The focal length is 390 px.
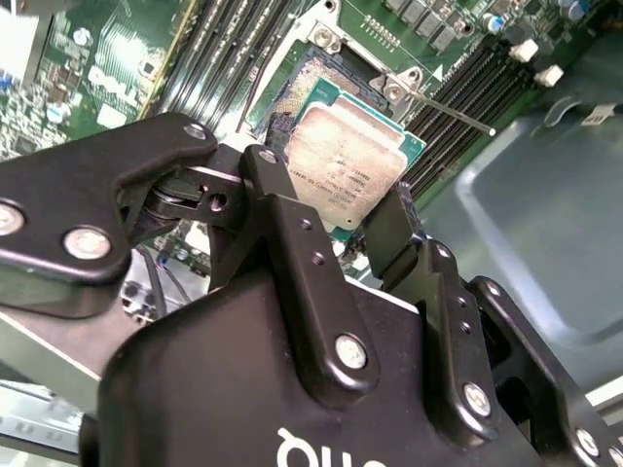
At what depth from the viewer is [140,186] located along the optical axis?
8.6cm

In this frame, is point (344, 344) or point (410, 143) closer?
point (344, 344)

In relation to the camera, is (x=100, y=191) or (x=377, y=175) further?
(x=377, y=175)

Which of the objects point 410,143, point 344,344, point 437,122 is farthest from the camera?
point 437,122

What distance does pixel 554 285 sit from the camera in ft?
0.51

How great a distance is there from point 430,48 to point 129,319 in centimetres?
19.4

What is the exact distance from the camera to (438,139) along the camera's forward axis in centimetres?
22.5

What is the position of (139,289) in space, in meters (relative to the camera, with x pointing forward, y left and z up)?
(0.312, 0.138, -0.047)

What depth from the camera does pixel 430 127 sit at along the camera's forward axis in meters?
0.22

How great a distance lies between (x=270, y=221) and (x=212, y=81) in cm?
14.3

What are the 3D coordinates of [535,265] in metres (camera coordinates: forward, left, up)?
(0.166, -0.098, -0.014)

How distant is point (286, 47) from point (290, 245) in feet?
0.49

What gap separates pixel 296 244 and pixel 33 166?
5.0 centimetres

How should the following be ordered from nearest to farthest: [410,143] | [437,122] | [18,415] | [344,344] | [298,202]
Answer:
1. [344,344]
2. [298,202]
3. [410,143]
4. [437,122]
5. [18,415]

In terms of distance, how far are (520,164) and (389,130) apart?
0.348 feet

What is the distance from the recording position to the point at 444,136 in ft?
0.73

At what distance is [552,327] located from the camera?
0.15m

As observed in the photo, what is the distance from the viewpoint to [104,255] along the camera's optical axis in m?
0.06

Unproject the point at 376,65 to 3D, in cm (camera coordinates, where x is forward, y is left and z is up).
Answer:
(19.5, -3.4, 8.4)

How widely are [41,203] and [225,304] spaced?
0.03 metres

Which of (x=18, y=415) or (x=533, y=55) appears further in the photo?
(x=18, y=415)

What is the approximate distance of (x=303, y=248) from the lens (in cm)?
8.2

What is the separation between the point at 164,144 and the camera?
0.09m
